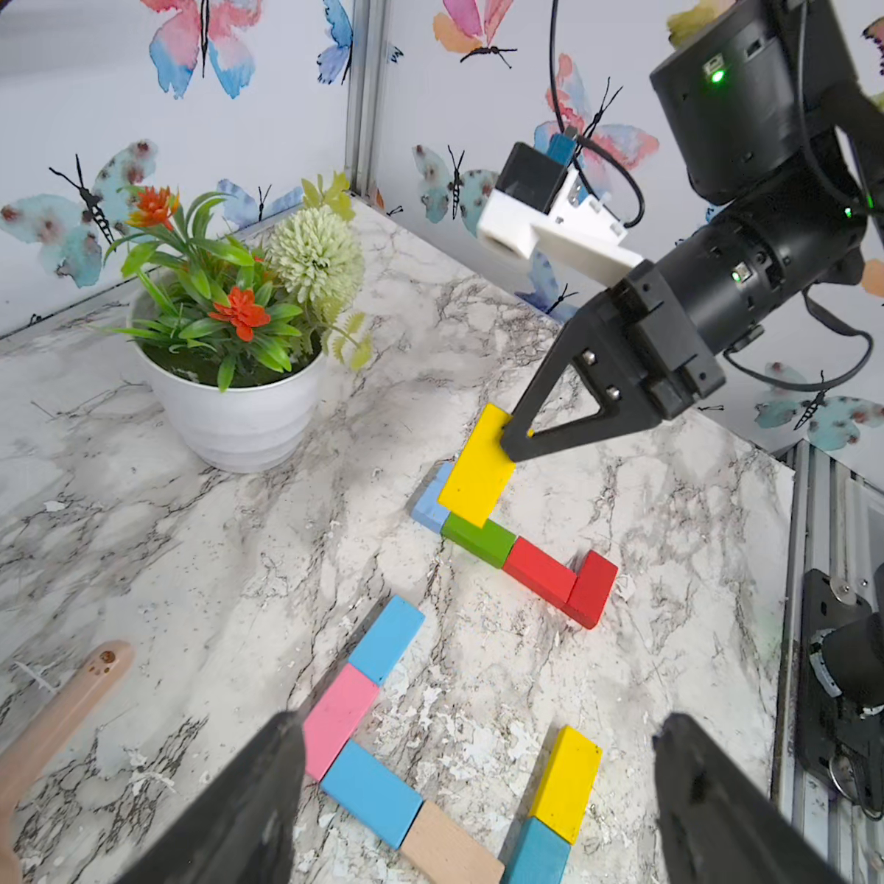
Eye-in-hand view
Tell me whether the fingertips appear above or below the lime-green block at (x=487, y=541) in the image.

below

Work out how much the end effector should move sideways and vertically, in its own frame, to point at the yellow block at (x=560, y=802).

right: 56 mm and down: 255 mm

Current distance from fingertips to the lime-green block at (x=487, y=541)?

331 mm

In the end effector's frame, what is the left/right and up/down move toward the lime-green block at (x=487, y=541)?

right: 9 mm and down: 169 mm

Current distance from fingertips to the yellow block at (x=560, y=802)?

292 mm

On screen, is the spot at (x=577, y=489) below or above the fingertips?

above

